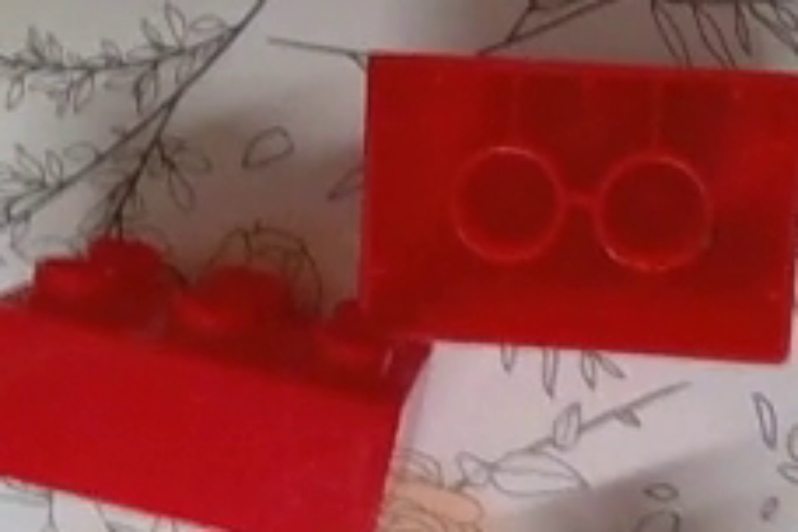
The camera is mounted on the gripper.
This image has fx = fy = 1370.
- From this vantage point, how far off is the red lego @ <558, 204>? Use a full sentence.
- From the lens, the red lego @ <558, 204> is about 14.9 cm away.
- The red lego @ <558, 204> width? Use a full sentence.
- The real width of the red lego @ <558, 204> is roughly 3.0 cm.
